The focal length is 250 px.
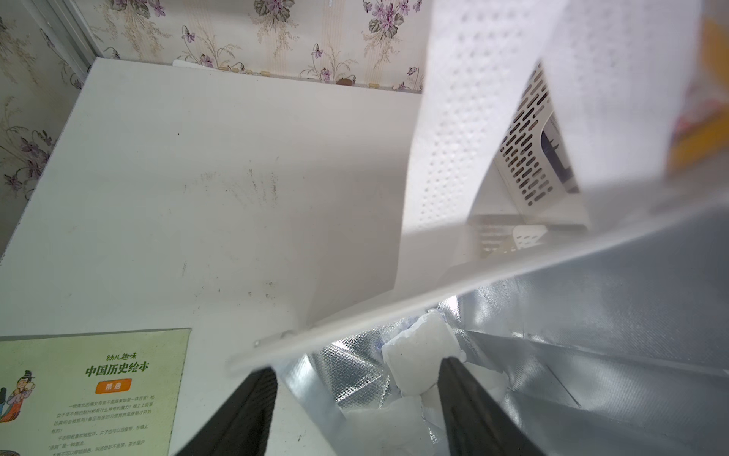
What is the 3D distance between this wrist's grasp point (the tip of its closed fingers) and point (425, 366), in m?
0.244

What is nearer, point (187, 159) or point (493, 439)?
point (493, 439)

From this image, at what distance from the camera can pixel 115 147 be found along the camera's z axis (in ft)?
1.252

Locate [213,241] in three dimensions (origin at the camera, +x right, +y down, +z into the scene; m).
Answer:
(-0.201, 0.021, 0.350)

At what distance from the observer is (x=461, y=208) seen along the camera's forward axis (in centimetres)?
8.3

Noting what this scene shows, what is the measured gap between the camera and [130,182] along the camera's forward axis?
14.28 inches

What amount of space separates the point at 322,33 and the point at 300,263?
432 mm

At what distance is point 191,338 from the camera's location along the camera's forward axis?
29.6 cm

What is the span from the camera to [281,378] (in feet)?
0.968

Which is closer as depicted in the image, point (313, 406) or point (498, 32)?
point (498, 32)

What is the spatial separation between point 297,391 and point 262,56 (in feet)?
1.855

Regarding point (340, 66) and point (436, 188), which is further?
point (340, 66)

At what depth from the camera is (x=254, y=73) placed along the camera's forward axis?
543mm

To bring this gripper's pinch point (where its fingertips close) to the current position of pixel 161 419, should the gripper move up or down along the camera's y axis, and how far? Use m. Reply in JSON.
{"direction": "down", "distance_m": 0.134}

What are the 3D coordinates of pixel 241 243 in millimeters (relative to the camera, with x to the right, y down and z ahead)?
(-166, 24, 357)

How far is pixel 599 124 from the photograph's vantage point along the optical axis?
77 millimetres

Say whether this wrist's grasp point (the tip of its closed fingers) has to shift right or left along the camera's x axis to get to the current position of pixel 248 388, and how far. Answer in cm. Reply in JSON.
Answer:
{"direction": "left", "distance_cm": 3.4}

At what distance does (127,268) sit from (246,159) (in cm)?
20.9

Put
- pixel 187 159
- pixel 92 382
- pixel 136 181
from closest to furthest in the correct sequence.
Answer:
pixel 92 382, pixel 136 181, pixel 187 159

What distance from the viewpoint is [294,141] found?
45.8 centimetres

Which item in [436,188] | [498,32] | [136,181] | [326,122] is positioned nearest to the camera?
[498,32]

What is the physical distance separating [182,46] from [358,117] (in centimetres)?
35.8

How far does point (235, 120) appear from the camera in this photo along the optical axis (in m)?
0.452

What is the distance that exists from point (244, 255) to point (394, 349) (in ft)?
0.743

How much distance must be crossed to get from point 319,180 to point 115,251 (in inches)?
11.12

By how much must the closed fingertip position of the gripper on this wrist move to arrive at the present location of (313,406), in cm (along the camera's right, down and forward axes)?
(-5.3, 14.3, 19.5)

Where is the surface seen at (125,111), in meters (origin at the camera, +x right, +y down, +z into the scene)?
(-0.382, -0.173, 0.414)
